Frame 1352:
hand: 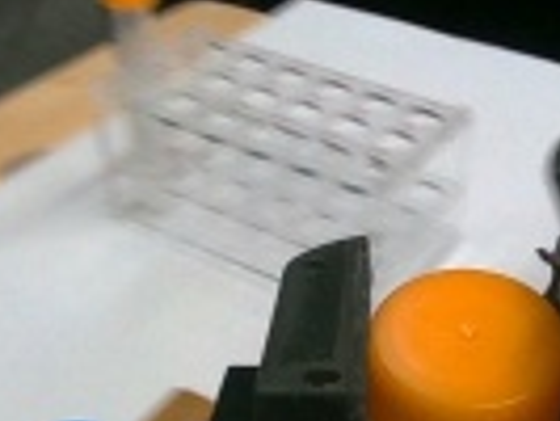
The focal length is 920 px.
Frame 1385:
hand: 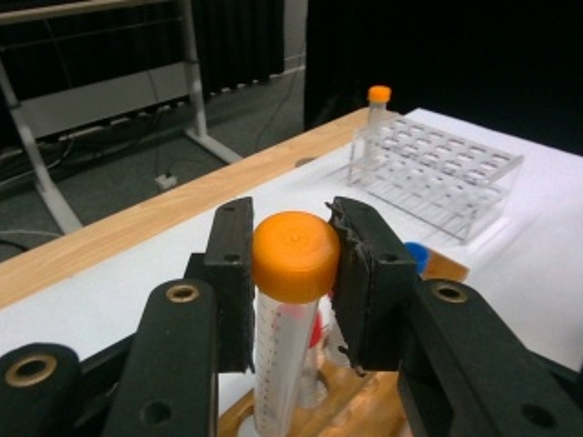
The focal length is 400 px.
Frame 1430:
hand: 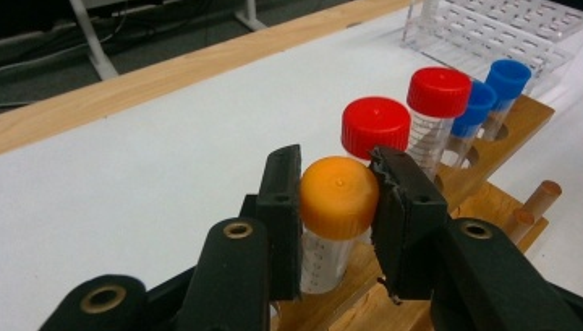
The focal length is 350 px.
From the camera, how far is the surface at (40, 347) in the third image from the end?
approximately 394 millimetres
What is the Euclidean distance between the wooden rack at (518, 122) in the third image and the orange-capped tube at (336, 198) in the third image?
approximately 147 millimetres
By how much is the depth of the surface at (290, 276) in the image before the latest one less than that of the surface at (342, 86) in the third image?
270 millimetres
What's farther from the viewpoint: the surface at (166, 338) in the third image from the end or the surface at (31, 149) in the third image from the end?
the surface at (31, 149) in the third image from the end
